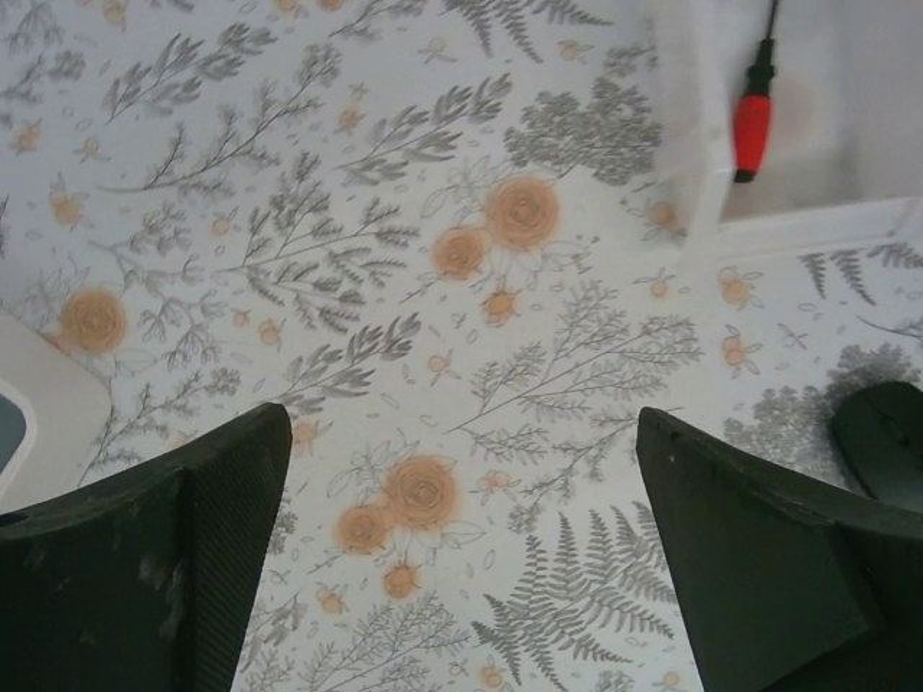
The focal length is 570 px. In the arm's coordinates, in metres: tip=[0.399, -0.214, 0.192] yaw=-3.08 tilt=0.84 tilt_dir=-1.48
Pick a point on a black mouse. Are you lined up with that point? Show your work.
Black mouse: pixel (876, 426)
Spot straight below the gripper: (476, 371)
Offset right in the picture: about 0.215 m
Offset up in the picture: about -0.029 m
Picture right, in the arm's axes = (cos(yaw), sin(yaw)) = (cos(-3.08), sin(-3.08)) = (-0.998, -0.062)
Picture up, in the arm's axes = (-sin(yaw), cos(yaw)) = (0.062, -0.998)
Move = offset right * picture right + offset up * picture up = 0.215 * (-0.998, -0.062) + (-0.029) * (0.062, -0.998) = (-0.216, 0.016) m
New position = tip + move = (0.399, -0.214) + (-0.216, 0.016) = (0.183, -0.198) m
Distance to move = sqrt((-0.216)^2 + 0.016^2) = 0.217 m
Lined up (within 0.02 m)? 0.217 >= 0.02, so no
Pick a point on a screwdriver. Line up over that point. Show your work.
Screwdriver: pixel (754, 108)
Spot straight below the gripper: (476, 371)
Offset right in the picture: about 0.147 m
Offset up in the picture: about 0.138 m
Picture right, in the arm's axes = (cos(yaw), sin(yaw)) = (cos(-3.08), sin(-3.08)) = (-0.998, -0.062)
Picture up, in the arm's axes = (-sin(yaw), cos(yaw)) = (0.062, -0.998)
Move = offset right * picture right + offset up * picture up = 0.147 * (-0.998, -0.062) + 0.138 * (0.062, -0.998) = (-0.138, -0.147) m
New position = tip + move = (0.399, -0.214) + (-0.138, -0.147) = (0.261, -0.361) m
Distance to move = sqrt((-0.138)^2 + (-0.147)^2) = 0.202 m
Lined up before moving (within 0.02 m)? 0.202 >= 0.02, so no
